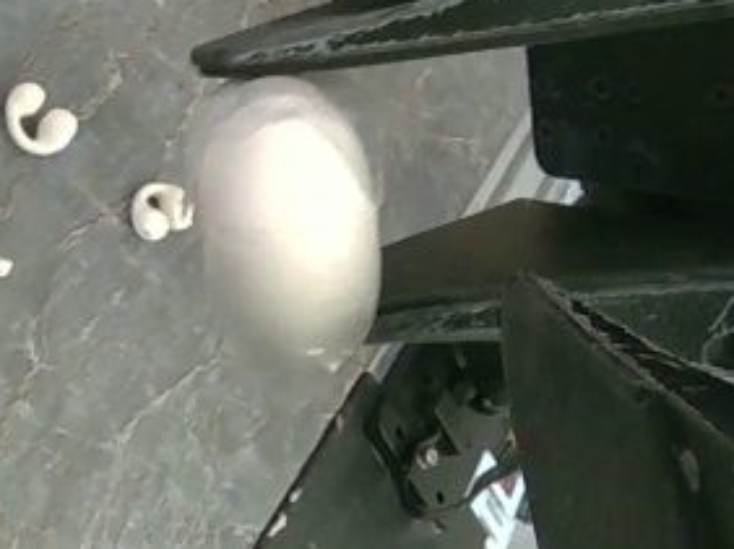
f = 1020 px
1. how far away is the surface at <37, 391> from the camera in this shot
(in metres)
0.346 metres
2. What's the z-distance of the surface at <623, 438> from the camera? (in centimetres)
10.9 centimetres
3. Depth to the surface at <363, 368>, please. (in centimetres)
49.7 centimetres
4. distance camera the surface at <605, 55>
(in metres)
0.198 metres
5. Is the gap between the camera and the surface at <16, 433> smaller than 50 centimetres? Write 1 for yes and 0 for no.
1
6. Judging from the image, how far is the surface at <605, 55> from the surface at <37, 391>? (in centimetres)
23.2 centimetres
